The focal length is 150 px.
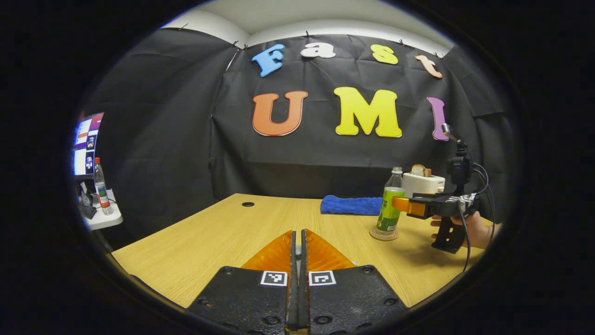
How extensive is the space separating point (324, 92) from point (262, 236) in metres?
0.775

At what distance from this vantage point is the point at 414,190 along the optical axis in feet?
1.488

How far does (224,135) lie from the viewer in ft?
2.492

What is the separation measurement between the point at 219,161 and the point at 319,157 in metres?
0.566

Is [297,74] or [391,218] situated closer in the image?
[391,218]

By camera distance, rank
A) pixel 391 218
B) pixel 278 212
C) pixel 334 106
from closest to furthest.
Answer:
pixel 391 218 → pixel 278 212 → pixel 334 106

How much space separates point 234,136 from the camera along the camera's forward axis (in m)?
0.757

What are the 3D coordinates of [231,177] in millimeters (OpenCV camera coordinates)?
(-381, 42, 797)

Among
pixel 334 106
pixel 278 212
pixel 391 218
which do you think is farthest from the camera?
pixel 334 106

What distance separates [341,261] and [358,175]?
61.7 centimetres

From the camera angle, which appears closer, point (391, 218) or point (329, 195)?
point (391, 218)

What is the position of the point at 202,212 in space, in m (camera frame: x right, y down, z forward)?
(-0.351, 0.173, 0.446)

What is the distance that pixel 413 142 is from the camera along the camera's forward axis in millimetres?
568

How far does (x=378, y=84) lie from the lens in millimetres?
581

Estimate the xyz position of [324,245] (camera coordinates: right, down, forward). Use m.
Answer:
(0.023, 0.071, 0.110)

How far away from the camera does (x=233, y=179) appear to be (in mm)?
798

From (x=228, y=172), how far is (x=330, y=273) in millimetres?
842

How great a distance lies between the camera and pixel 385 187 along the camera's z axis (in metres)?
0.327

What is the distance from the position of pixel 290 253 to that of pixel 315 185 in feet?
1.987

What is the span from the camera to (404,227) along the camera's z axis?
339 mm

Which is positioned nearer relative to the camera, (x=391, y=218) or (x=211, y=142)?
(x=391, y=218)

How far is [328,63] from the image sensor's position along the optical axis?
0.650m

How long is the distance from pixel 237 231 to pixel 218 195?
0.548 meters
